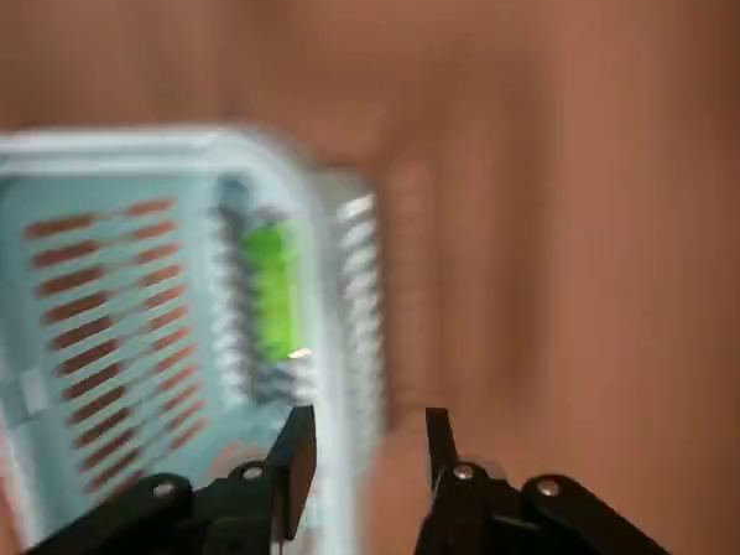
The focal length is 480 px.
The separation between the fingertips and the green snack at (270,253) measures 261 mm.
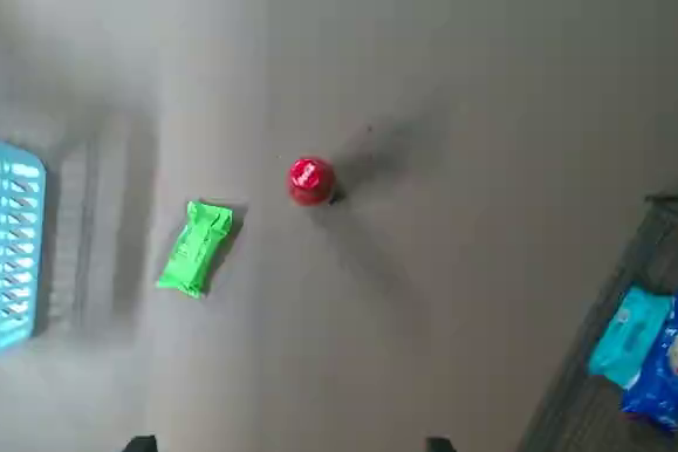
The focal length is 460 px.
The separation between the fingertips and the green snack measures 447 mm.
